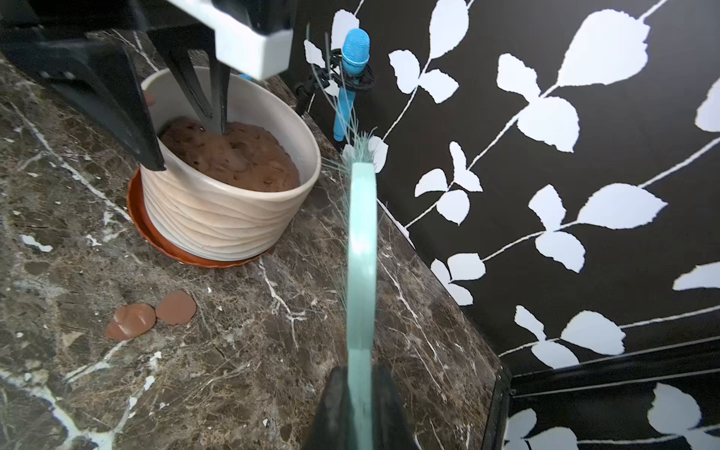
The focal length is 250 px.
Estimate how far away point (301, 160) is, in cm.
39.7
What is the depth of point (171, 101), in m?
0.305
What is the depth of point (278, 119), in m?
0.388
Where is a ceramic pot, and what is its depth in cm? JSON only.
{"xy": [221, 221], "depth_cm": 28.6}
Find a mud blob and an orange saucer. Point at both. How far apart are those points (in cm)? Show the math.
Mud blob: at (133, 319), depth: about 29.3 cm
Orange saucer: at (136, 202), depth: about 34.2 cm
Gap across the image: about 13.9 cm
Depth gap = 34.2 - 29.3 = 4.9 cm
Straight-line distance = sqrt(gap across the image^2 + depth gap^2) = sqrt(13.9^2 + 4.9^2) = 14.7 cm
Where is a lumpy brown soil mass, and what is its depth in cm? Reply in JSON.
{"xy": [243, 158], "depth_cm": 35.7}
